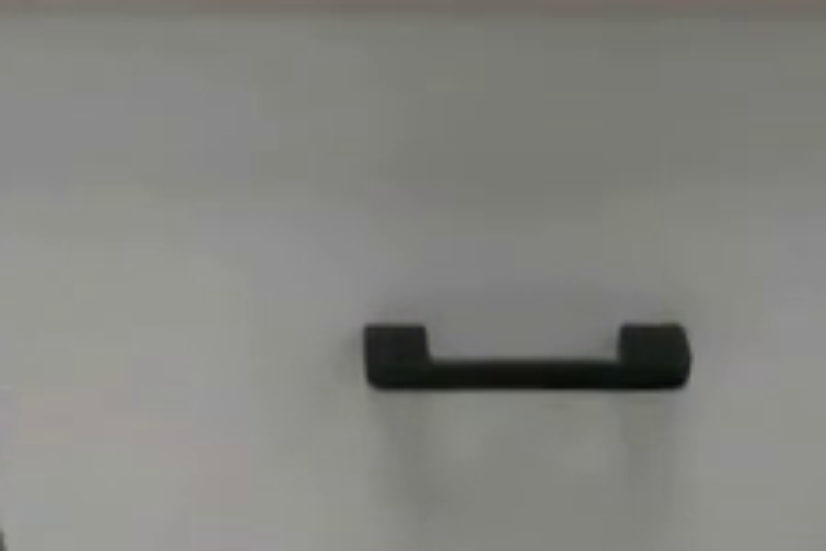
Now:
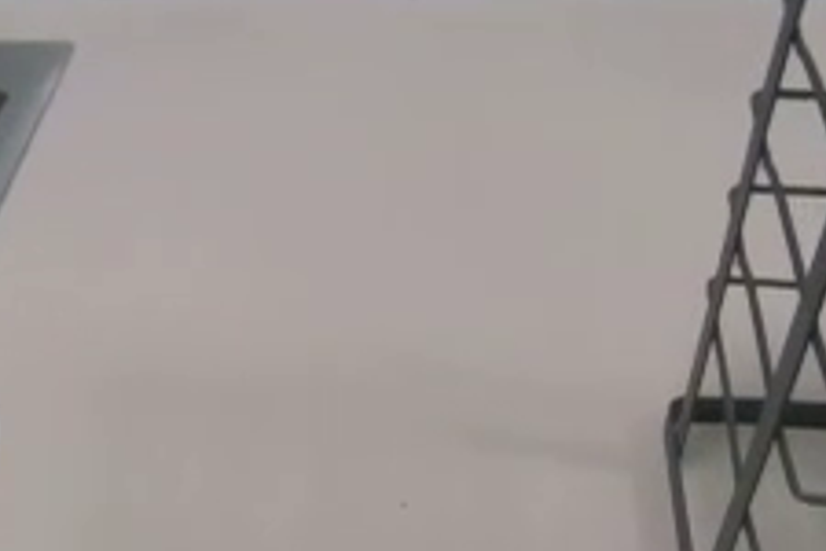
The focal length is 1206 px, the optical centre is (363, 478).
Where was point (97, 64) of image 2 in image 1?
out of view
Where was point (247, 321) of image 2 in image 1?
out of view
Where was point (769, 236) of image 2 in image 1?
out of view
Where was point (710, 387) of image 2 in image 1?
out of view
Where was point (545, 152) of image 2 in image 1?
out of view
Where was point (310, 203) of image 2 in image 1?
out of view
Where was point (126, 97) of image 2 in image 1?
out of view
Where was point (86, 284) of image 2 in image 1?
out of view
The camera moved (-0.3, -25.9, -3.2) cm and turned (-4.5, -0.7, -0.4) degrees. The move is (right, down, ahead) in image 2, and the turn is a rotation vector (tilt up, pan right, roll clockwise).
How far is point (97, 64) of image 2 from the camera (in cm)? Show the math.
In image 1: out of view, so can't triangulate
Estimated depth ≈ 64.5 cm
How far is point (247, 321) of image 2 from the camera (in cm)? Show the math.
In image 1: out of view, so can't triangulate
Estimated depth ≈ 47.7 cm
